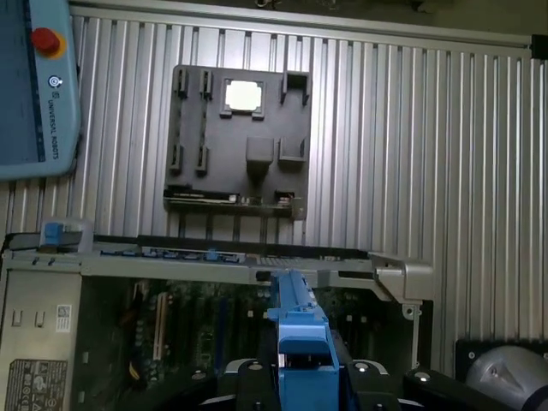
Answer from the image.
The distance from the blue carrier at (295, 330) to point (71, 225) is 31 cm.
From where the picture was taken, point (366, 120) is about 51 cm away.
The distance between the camera and the blue carrier at (295, 330) comes out to 11 cm.
The camera sees point (330, 348) at a depth of 11 cm.
The z-distance from the camera to point (71, 225) is 34 cm.
Point (86, 115) is at a depth of 48 cm.
From where the picture was taken, point (282, 246) is about 48 cm away.
